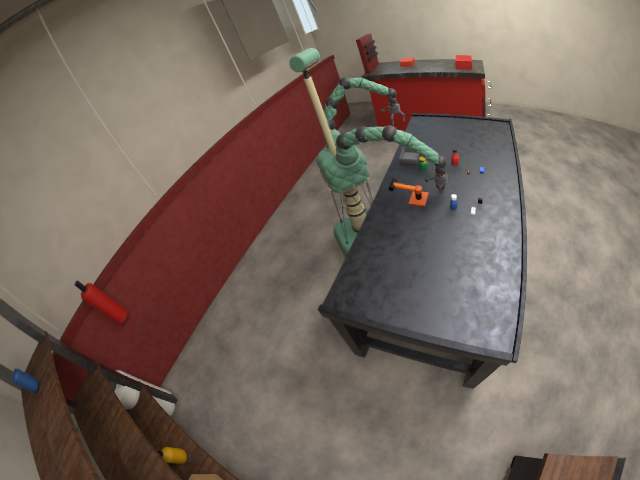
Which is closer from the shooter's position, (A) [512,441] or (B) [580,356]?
(A) [512,441]

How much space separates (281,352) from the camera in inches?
87.31

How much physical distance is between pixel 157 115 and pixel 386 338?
3.197m

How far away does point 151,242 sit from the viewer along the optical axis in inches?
83.86

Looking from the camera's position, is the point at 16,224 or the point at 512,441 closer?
the point at 512,441

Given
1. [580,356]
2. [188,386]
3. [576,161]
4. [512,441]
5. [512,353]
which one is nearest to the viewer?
[512,353]

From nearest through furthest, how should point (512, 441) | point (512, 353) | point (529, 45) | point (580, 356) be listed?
point (512, 353) < point (512, 441) < point (580, 356) < point (529, 45)

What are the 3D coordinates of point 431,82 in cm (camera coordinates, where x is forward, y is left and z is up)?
(295.6, -146.7, 207.3)

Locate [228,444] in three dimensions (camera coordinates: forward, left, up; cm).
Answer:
(174.5, 77.0, -172.1)

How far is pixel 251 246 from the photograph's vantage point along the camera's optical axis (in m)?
3.244

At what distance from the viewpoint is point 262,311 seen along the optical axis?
256.8 cm

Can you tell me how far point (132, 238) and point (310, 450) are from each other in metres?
2.214

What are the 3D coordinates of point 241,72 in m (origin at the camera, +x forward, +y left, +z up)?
(3.242, 1.113, 2.376)

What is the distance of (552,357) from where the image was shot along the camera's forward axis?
1385 mm

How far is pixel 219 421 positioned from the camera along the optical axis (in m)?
1.907

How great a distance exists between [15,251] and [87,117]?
1.439 m

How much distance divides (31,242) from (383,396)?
3.299m

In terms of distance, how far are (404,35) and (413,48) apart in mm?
286

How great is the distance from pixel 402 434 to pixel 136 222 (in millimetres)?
3141

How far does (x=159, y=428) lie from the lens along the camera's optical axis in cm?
150.1

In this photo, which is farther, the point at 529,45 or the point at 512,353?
the point at 529,45

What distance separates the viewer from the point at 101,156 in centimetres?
198.8

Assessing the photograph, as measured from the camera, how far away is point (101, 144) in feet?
6.418
